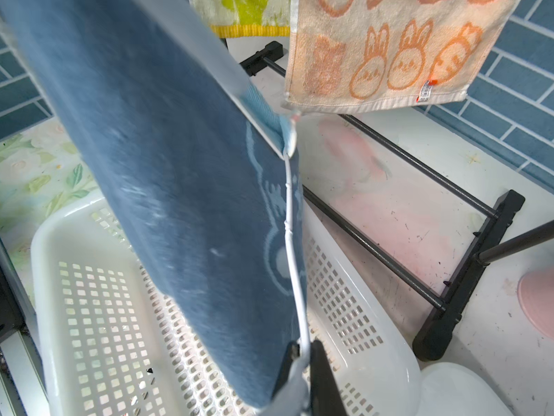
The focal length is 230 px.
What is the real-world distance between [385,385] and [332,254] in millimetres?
123

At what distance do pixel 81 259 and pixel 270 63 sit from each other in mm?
502

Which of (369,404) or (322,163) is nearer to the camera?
(369,404)

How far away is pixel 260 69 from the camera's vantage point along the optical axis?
0.567m

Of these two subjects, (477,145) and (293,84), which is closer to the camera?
(293,84)

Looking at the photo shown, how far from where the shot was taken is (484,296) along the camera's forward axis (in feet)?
1.004

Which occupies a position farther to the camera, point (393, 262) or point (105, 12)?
point (393, 262)

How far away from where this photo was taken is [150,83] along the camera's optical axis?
3.15 inches

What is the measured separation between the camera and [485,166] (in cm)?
41.2

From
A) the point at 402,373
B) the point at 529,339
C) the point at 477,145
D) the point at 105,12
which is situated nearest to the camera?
the point at 105,12

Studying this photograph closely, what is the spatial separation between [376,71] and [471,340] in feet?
1.110

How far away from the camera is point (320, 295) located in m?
0.291

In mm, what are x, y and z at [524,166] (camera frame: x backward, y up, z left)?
(-416, 76, -488)

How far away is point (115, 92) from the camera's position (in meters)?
0.075

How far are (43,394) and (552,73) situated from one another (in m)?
0.812

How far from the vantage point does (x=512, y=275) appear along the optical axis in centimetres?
31.7

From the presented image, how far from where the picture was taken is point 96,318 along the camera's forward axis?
0.891 ft

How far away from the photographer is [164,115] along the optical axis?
8.4 centimetres

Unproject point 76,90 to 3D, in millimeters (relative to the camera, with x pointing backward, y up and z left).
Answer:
(-74, 31, 57)

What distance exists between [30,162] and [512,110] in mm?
877

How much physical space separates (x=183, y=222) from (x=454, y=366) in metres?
0.294

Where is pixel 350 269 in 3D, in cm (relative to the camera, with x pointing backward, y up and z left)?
(-23.5, -6.0, -7.7)

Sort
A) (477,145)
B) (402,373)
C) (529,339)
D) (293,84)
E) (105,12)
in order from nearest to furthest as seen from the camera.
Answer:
(105,12) → (402,373) → (293,84) → (529,339) → (477,145)
